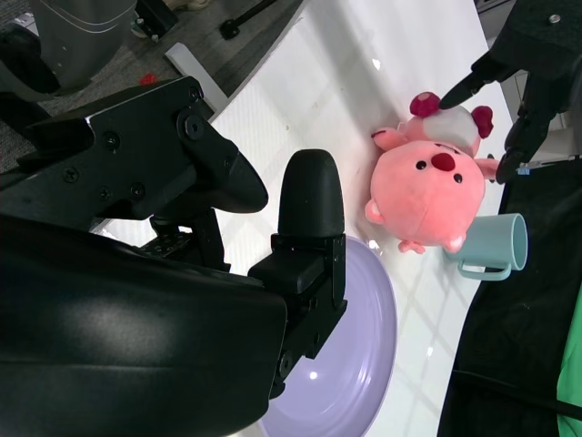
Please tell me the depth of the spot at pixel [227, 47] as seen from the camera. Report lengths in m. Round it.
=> 1.22
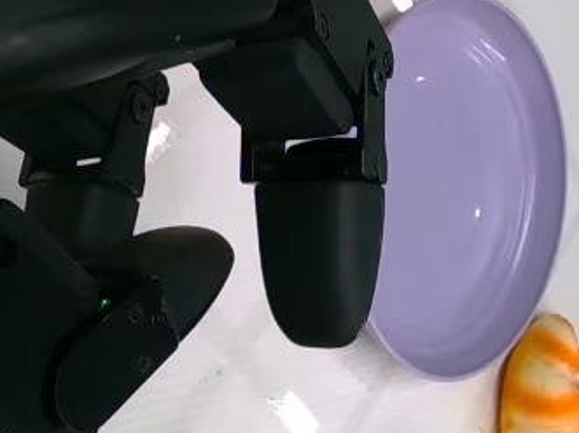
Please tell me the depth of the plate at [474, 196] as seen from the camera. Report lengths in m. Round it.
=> 0.40
